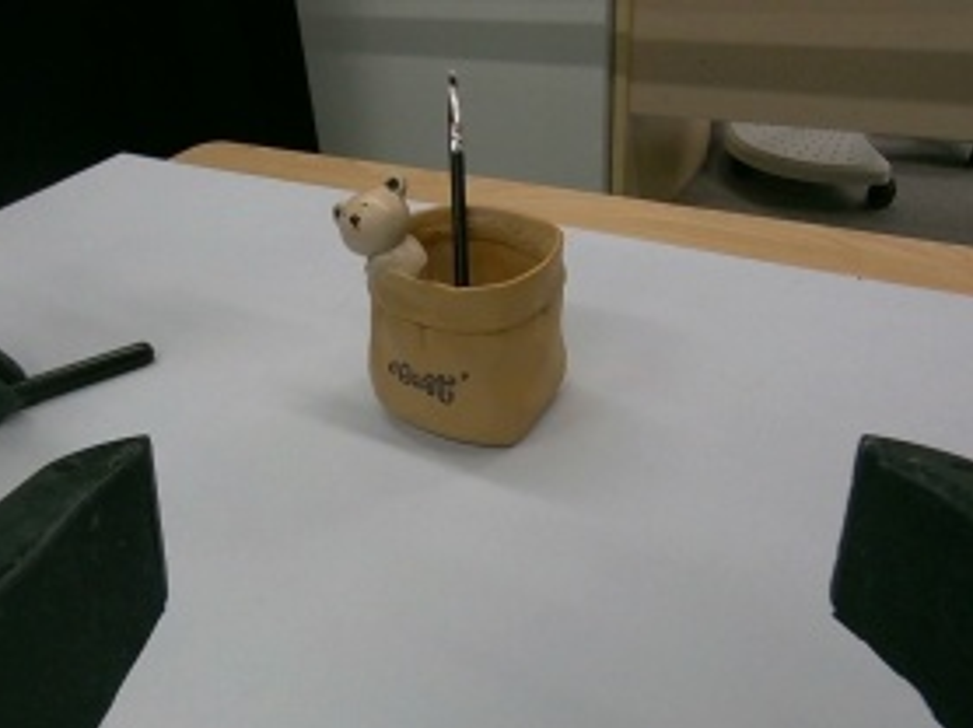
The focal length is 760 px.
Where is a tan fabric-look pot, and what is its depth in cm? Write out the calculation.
Location: (463, 341)
Edges: (372, 325), (558, 325)
Span in pixels = 558 - 372 = 186 px
Actual span ≈ 7.3 cm
Distance = focal length * actual span / span in pixels = 760 * 7.3 / 186 = 29.8 cm
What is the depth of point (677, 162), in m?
1.812
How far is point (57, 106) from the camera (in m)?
1.321
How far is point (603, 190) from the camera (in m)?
1.572
